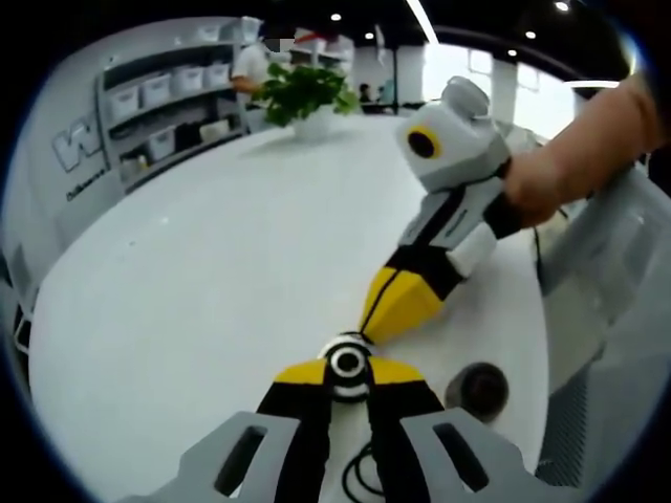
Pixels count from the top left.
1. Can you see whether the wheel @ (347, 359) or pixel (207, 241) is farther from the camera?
pixel (207, 241)
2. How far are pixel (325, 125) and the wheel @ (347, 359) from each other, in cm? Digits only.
75
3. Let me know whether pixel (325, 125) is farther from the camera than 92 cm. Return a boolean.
false
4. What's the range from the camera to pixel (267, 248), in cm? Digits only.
24
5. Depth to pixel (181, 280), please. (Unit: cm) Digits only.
20
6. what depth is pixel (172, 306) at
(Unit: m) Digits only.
0.17
